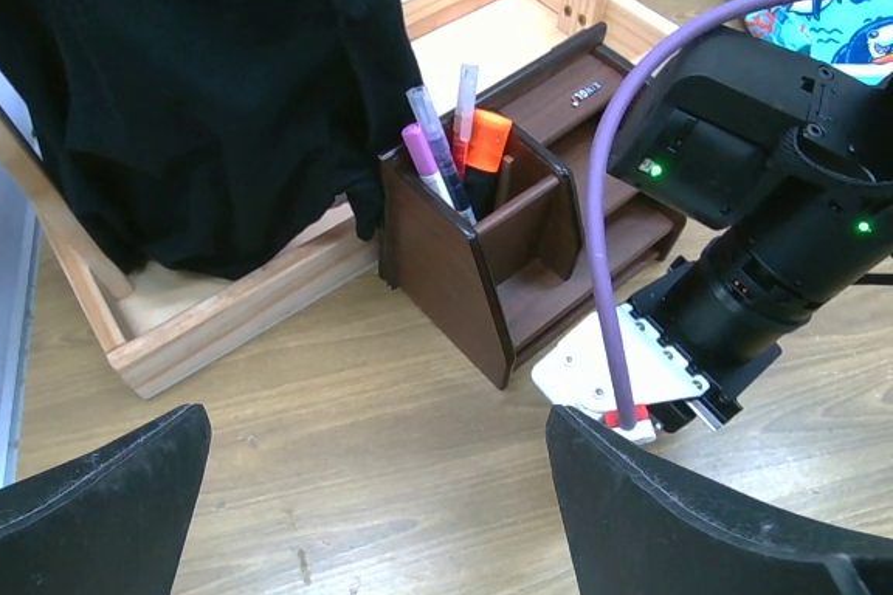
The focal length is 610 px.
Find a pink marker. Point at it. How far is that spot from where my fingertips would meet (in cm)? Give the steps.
Where the fingertips would meet: at (374, 418), depth: about 14.9 cm
Pink marker: at (419, 149), depth: about 35.7 cm
Ahead = object depth - fingertip depth = 35.7 - 14.9 = 20.8 cm
Right of the fingertips: about 1.7 cm
Down from the fingertips: about -13.2 cm
Total distance = sqrt(ahead^2 + right^2 + down^2) = sqrt(20.8^2 + 1.7^2 + (-13.2)^2) = 24.7 cm
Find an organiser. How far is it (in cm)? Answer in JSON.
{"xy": [484, 288], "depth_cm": 37.0}
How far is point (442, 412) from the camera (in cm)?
43.7
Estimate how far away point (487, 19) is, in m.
0.66
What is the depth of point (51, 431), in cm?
44.8
